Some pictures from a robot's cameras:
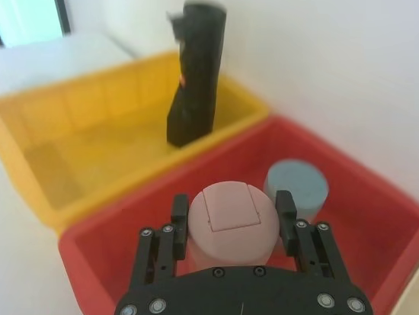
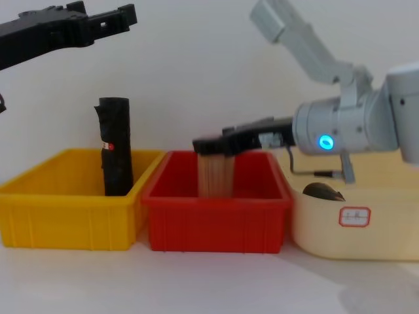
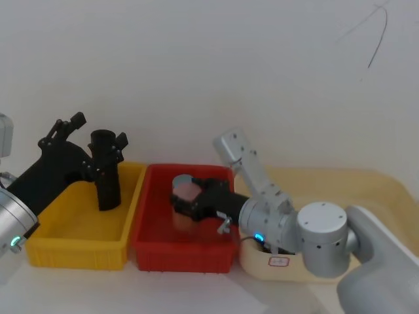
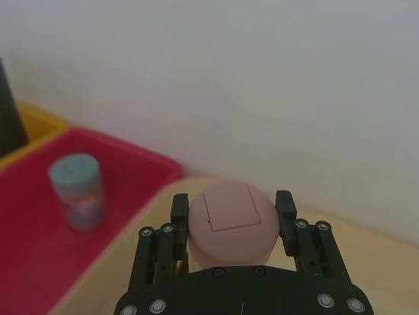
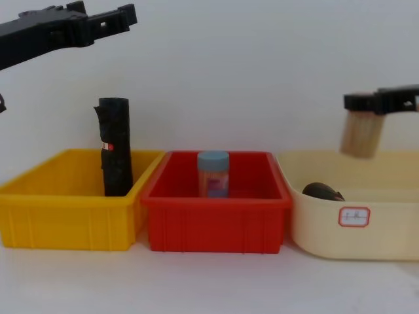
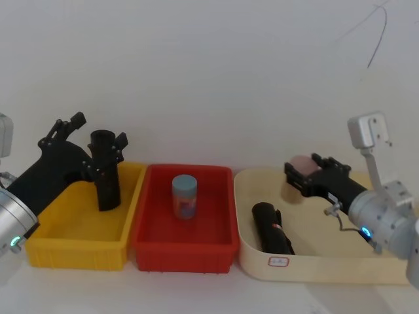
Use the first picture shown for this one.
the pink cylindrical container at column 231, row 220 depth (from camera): 15.7 centimeters
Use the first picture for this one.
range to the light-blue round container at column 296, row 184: 23.3 centimeters
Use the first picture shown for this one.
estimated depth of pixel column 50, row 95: 32.9 centimeters
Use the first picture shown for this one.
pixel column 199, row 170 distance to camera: 26.6 centimeters
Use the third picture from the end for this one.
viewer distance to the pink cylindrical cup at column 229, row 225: 15.3 centimeters
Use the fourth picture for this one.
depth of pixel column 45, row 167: 38.0 centimeters
